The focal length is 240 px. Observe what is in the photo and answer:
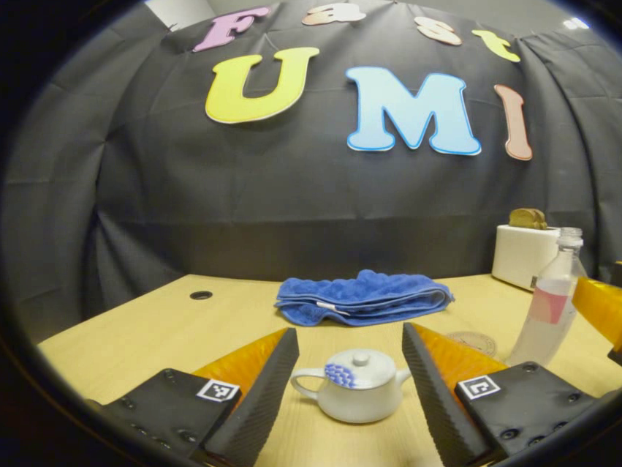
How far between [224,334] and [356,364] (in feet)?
0.92

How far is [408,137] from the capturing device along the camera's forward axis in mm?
518

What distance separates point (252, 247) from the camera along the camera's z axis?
61.0cm

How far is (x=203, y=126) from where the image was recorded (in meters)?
0.58

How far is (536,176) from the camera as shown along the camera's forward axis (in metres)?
0.47

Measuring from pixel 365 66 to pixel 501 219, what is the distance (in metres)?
0.66

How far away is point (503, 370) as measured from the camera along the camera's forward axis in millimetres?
53

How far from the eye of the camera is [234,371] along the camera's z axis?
8.8cm

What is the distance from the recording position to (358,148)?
54.2cm

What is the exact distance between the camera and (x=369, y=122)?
53.0cm

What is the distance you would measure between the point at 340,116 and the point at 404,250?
0.43 meters

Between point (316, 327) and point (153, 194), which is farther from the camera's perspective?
point (153, 194)

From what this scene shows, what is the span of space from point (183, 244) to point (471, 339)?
749mm

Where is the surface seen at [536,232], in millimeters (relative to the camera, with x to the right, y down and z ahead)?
(493, 1, 336)

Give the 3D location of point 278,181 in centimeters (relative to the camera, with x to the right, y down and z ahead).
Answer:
(-8.4, -14.9, 57.7)

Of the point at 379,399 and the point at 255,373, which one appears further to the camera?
the point at 379,399

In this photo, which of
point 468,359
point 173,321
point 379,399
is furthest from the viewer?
point 173,321

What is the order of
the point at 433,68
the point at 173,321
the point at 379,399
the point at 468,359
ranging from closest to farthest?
1. the point at 468,359
2. the point at 379,399
3. the point at 173,321
4. the point at 433,68

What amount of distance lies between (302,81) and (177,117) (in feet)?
1.37

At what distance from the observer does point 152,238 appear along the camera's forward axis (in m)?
0.65

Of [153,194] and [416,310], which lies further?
[153,194]

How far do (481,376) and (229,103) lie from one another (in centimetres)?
76.3

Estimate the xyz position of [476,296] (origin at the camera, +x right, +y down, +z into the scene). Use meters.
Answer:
(0.367, 0.168, 0.413)
